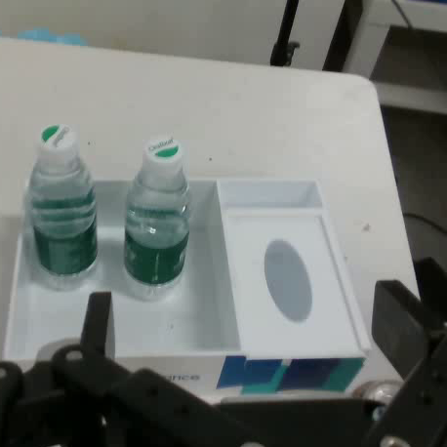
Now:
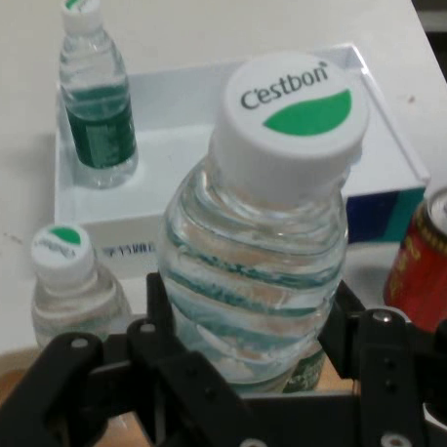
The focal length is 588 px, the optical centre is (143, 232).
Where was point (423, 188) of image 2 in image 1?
[362, 358]
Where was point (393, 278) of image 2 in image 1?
hidden
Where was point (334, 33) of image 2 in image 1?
[304, 141]
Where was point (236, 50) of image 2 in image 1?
[209, 145]
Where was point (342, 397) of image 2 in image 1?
on the gripper
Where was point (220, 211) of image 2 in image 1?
out of view
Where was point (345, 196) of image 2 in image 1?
[289, 357]
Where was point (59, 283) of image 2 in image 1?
out of view
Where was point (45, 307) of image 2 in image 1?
out of view
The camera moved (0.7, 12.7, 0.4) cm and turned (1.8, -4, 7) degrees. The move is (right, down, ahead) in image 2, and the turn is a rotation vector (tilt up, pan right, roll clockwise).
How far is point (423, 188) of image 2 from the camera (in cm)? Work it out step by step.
Same point in image 1: (362, 358)
Lens distortion: small
With the camera's turn undone = (362, 358) rotated by (-1.8, 4, -7) degrees = (427, 350)
Disparity in y = 350 - 188 = 162 px
Pixels from centre = 350 - 232 = 118 px
Depth = (focal length · move down - pixels from centre · move ahead) / disparity = (588 · 12.7 - 118 · 0.4) / 162 = (7467.6 - 47.2) / 162 = 7420.4 / 162 = 45.8 cm
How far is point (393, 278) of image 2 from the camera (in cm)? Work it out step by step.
Same point in image 1: hidden, so can't triangulate
Estimated depth ≈ 46.0 cm
